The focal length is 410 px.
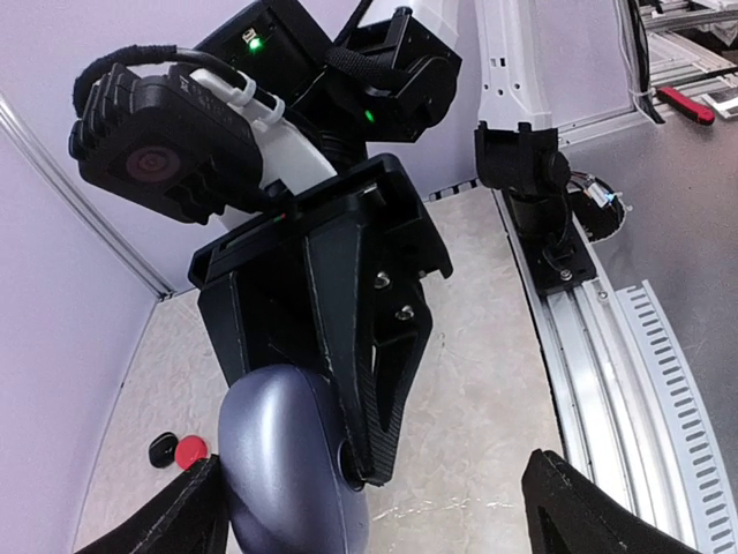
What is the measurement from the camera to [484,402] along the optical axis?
0.359 metres

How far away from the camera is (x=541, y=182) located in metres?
0.363

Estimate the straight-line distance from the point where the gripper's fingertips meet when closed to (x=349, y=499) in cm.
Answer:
1.1

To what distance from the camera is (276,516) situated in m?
0.081

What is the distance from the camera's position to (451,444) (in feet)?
1.132

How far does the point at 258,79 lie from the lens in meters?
0.174

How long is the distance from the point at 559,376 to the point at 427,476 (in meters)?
0.151

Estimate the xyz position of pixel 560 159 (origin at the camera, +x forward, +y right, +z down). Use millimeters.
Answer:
(356, 186, -115)

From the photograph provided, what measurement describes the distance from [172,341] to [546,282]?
2.024 feet

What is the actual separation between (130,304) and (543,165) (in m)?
0.818

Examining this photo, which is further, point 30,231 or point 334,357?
point 30,231

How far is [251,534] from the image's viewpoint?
0.081 metres

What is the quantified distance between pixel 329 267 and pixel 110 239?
32.81 inches

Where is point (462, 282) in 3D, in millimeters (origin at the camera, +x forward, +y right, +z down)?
(470, 108, 5)

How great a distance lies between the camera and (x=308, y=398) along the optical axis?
0.327 feet

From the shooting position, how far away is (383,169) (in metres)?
0.141

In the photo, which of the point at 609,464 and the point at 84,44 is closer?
the point at 609,464

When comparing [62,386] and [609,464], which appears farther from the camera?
[62,386]

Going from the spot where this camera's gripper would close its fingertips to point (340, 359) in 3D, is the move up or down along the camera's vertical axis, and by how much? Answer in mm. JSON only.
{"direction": "up", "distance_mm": 28}

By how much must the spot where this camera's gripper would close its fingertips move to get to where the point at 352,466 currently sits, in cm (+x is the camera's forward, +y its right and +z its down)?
(0.8, -0.6, 0.1)

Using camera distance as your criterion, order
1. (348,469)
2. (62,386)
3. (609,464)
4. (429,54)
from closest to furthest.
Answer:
(348,469), (429,54), (609,464), (62,386)

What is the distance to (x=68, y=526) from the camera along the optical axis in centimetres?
46.5

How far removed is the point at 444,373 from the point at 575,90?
47.7 cm

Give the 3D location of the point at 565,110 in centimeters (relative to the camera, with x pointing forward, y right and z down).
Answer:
(56.0, 31.0, -26.6)

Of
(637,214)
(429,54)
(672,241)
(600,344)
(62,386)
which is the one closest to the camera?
(429,54)

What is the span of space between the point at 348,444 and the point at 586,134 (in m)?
0.610

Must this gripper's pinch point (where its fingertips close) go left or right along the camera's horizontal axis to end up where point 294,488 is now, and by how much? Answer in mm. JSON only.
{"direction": "left", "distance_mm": 19}
